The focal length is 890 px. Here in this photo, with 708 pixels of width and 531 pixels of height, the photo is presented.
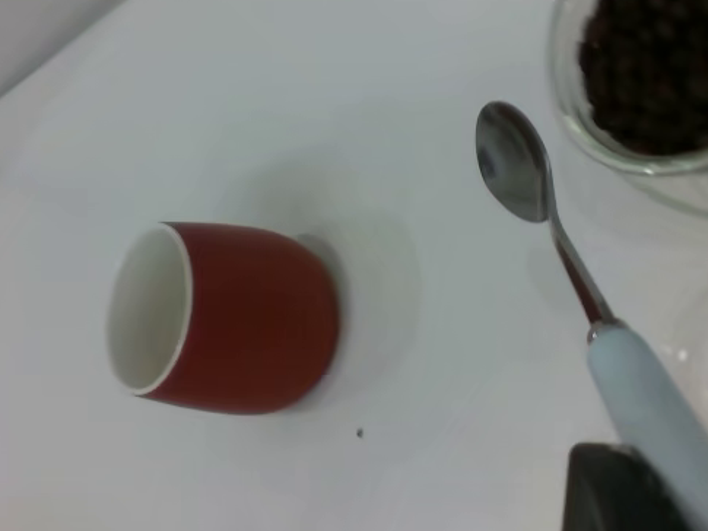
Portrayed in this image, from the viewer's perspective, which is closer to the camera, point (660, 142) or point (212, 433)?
point (660, 142)

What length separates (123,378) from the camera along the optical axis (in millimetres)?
405

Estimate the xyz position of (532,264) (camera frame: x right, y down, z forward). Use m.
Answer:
(0.071, 0.000, 0.357)

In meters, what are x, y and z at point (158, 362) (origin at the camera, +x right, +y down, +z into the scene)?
(-0.092, 0.046, 0.413)

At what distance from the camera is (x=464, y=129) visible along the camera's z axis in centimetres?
39.4

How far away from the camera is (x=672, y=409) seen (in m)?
0.119

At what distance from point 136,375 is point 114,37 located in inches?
13.85

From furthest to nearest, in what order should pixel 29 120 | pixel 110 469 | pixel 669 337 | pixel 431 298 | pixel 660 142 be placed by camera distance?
pixel 29 120 > pixel 110 469 > pixel 431 298 > pixel 669 337 > pixel 660 142

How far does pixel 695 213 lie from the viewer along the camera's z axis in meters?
0.313

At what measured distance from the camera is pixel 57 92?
2.391 feet

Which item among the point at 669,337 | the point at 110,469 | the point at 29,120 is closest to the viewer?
the point at 669,337

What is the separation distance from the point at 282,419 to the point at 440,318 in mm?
114

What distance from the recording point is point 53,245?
2.263 ft

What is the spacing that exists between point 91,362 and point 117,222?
100mm

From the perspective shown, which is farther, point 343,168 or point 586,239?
point 343,168

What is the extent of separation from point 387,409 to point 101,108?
1.246 ft

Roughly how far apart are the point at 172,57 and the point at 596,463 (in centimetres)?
52.8

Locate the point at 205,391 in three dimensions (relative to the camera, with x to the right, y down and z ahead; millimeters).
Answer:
(-66, 56, 393)

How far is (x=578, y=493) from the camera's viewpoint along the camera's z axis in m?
0.122

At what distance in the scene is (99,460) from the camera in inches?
22.99

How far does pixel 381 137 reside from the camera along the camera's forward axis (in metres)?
0.433

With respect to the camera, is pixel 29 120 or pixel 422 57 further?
pixel 29 120

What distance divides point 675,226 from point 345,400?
17.5cm
